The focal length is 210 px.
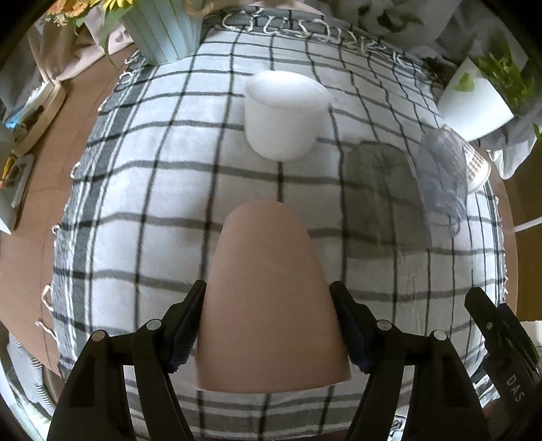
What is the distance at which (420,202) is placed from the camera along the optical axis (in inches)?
7.72

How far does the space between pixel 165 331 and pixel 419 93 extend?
504 millimetres

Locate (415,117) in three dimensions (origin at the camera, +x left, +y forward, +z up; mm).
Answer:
(-237, 237, 181)

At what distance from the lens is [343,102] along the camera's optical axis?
0.218 metres

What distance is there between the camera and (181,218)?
0.166 meters

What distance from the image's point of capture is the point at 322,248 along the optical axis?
17.2 cm

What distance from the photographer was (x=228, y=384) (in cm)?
6.2

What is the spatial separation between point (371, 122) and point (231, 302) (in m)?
0.260

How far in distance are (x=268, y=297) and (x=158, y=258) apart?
11.7 cm

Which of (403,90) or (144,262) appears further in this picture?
(403,90)

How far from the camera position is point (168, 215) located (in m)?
0.165

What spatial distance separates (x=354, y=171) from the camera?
19.3cm

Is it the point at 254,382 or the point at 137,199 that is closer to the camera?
the point at 254,382

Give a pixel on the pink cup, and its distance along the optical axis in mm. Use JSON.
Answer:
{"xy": [271, 305], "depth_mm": 81}

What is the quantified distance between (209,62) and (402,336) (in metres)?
0.350

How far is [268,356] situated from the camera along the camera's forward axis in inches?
2.70

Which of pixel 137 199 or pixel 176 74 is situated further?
pixel 176 74

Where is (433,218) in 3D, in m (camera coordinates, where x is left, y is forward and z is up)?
(-0.201, 0.195, 0.014)
